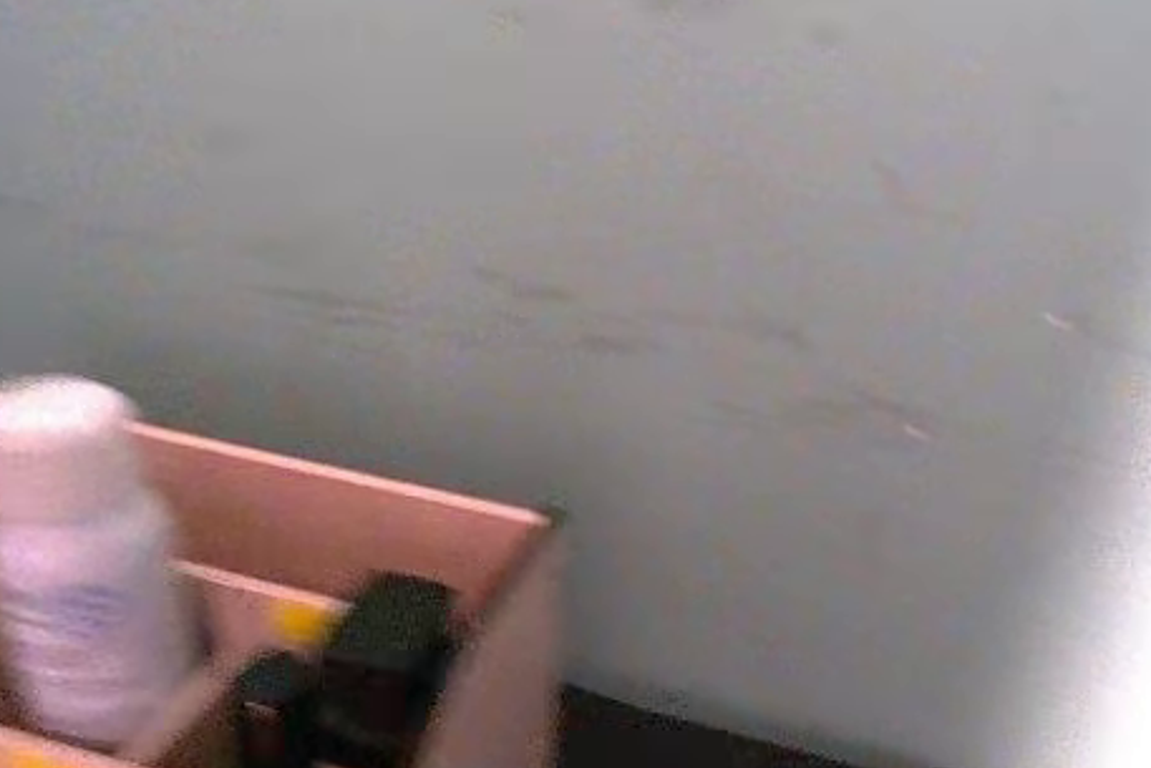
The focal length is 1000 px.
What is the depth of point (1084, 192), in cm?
31.3
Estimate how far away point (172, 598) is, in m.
0.278
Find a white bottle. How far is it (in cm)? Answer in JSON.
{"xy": [81, 567], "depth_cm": 25.2}
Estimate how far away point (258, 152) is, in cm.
37.9
